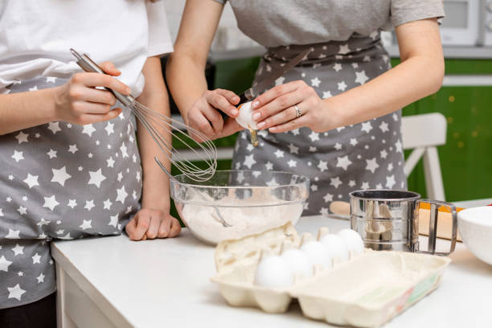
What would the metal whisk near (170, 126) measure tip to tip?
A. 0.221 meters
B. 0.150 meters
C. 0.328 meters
C
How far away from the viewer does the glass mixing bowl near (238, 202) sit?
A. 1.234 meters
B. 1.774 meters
A
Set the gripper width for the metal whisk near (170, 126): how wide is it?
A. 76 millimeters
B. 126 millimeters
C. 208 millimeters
A
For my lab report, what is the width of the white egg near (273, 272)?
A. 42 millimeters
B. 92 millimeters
A
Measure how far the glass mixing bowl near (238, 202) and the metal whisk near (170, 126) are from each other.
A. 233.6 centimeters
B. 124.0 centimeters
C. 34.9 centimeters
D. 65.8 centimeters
C
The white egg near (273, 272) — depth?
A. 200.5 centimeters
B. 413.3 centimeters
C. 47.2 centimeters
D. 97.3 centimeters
D
